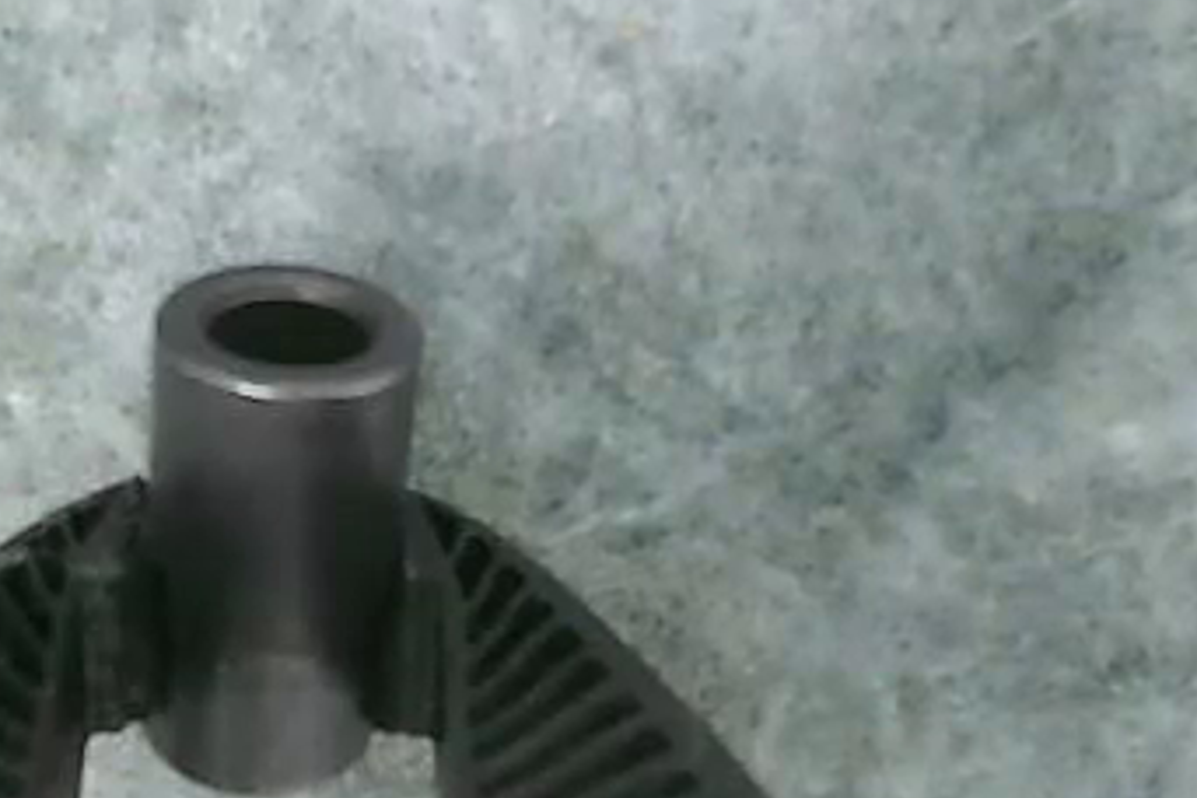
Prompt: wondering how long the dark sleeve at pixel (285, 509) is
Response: Roughly 0.04m

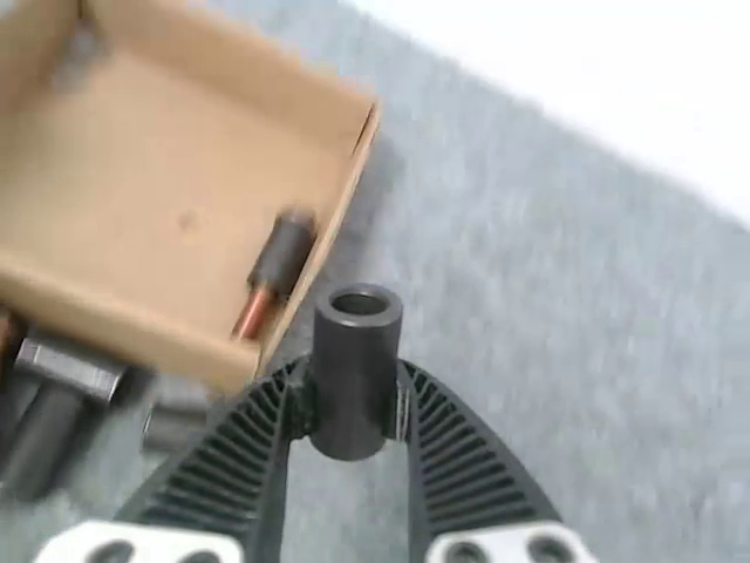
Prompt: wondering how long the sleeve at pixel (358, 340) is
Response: Roughly 0.04m

